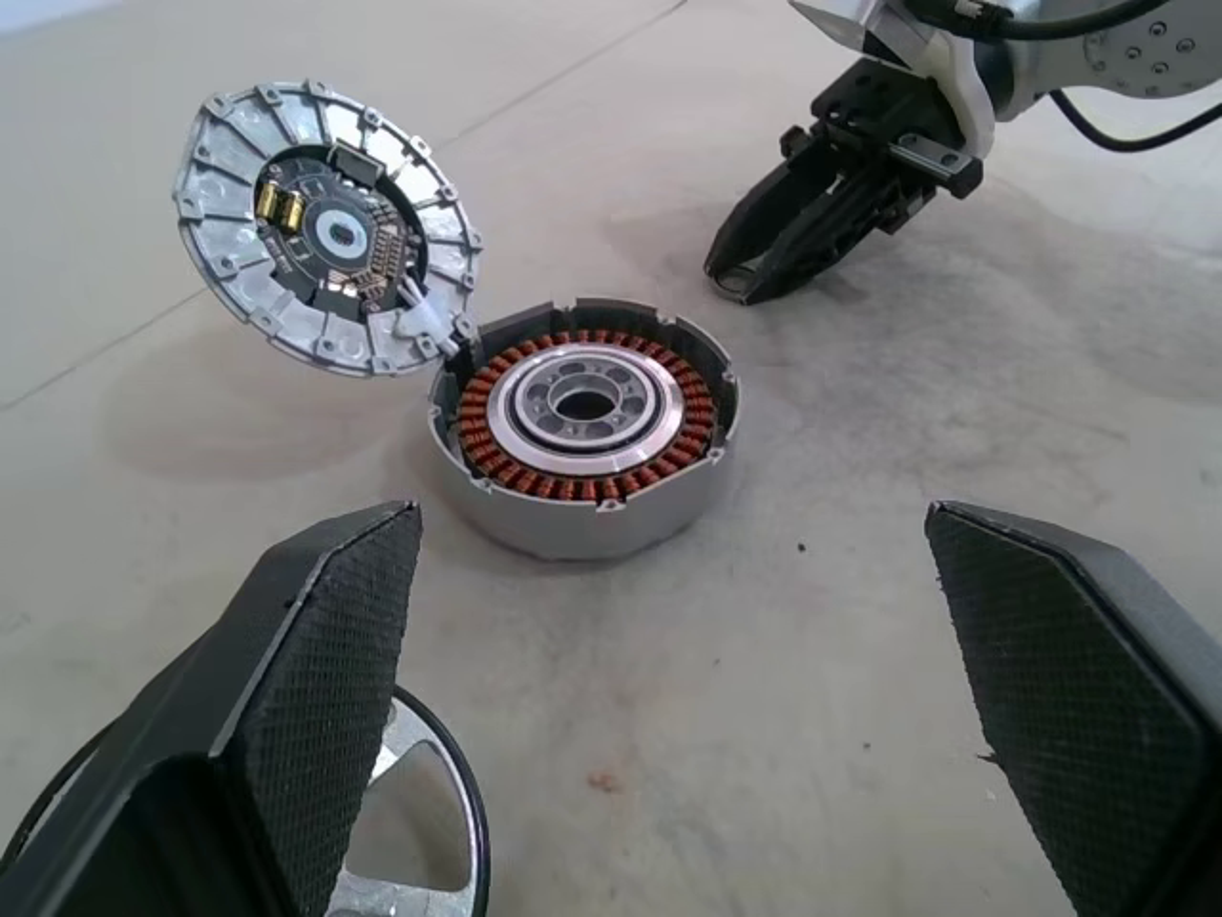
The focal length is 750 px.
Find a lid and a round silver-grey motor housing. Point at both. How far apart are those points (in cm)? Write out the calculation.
Lid: at (325, 224), depth ≈ 21.9 cm
Round silver-grey motor housing: at (583, 419), depth ≈ 23.1 cm
Gap across the image ≈ 9.5 cm
Depth gap = 23.1 − 21.9 = 1.2 cm
Distance = √(gap across the image² + depth gap²) = √(9.5² + 1.2²) = 9.6 cm
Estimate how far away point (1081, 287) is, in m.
0.314
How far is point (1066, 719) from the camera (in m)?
0.073
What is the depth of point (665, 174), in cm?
37.5
